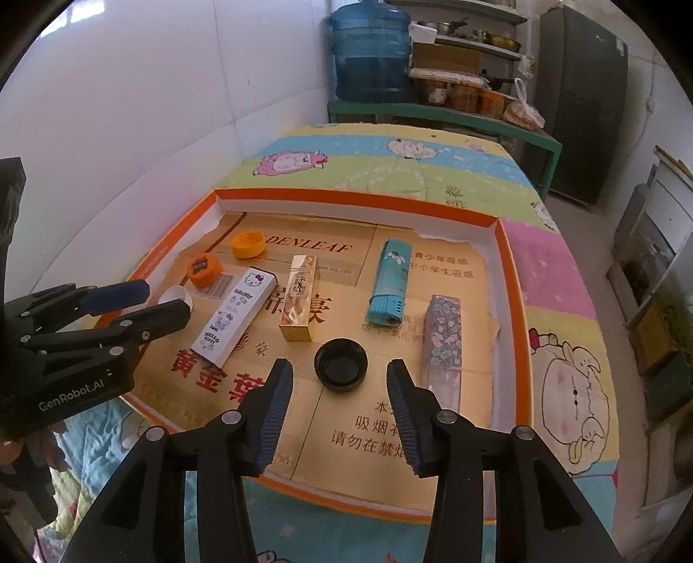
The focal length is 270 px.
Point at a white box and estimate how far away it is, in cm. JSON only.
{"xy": [227, 325], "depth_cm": 16.5}
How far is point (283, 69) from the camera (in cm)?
44.2
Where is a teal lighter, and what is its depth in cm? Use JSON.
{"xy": [386, 309], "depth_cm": 16.4}
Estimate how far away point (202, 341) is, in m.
0.158
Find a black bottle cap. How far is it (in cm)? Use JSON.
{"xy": [340, 358], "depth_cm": 15.2}
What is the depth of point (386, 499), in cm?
10.6
